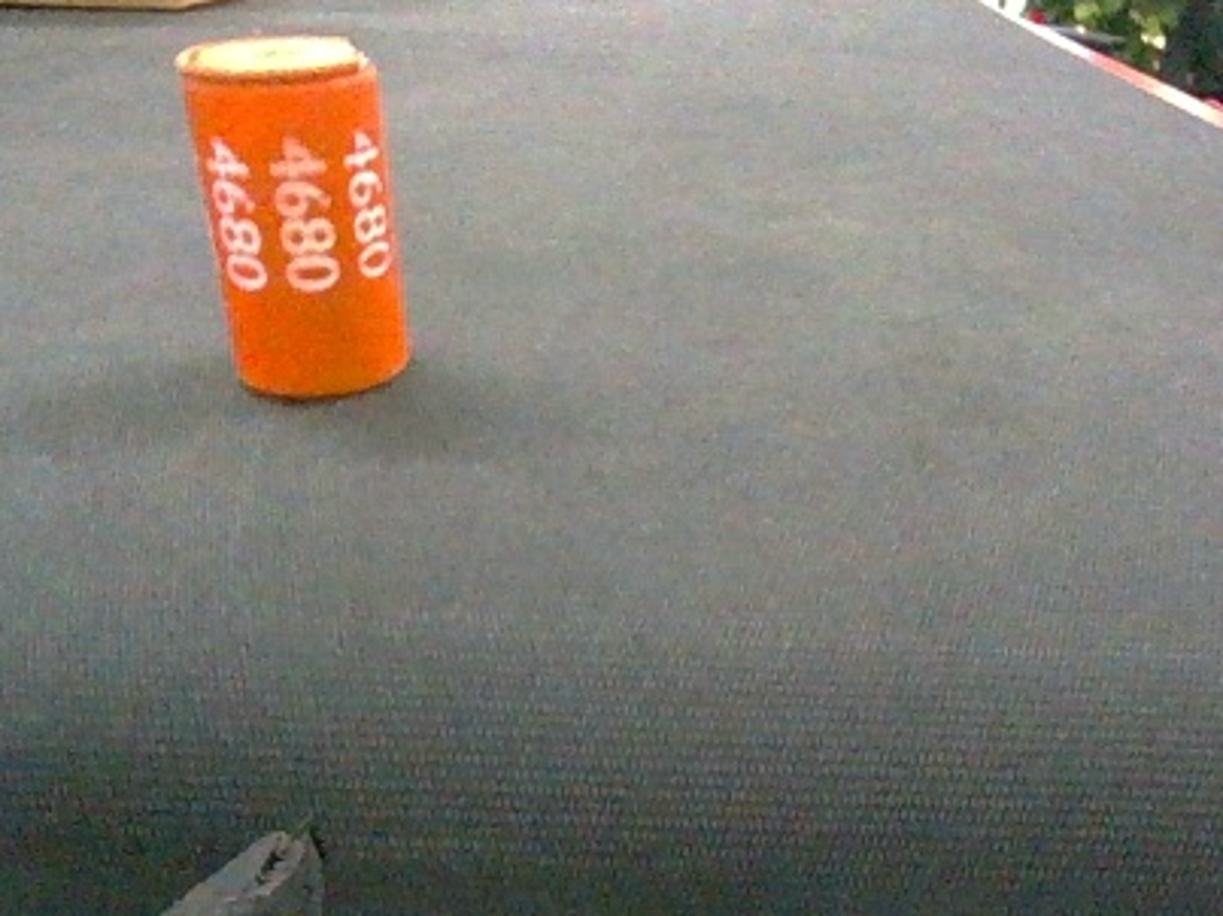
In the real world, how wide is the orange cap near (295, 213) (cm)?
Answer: 4.5
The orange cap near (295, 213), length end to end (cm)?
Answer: 8.6
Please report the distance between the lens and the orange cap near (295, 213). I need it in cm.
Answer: 29.2
